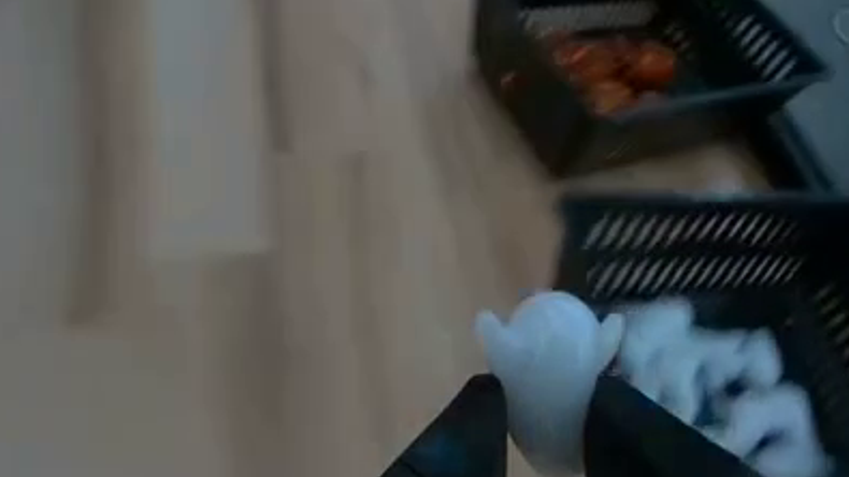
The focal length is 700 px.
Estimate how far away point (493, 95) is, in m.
0.336
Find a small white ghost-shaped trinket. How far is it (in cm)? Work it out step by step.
Pixel: (551, 370)
Edge pixels: (514, 441), (559, 293)
Size in pixels = √((559 - 514)² + (441 - 293)²) = 155 px
Real size ≈ 2.5 cm
Depth = focal length · real size / size in pixels = 700 · 2.5 / 155 = 11.3 cm
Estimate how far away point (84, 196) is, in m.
0.241
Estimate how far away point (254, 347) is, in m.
0.228
